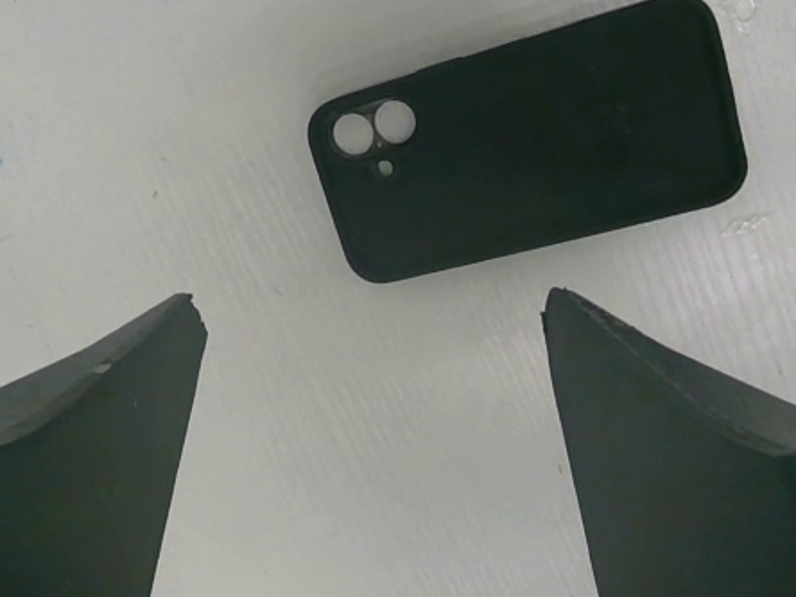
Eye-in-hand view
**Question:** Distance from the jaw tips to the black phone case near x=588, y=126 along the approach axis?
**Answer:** about 10.6 cm

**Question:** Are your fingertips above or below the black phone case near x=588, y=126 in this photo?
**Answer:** below

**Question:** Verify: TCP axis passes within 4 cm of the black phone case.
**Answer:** no

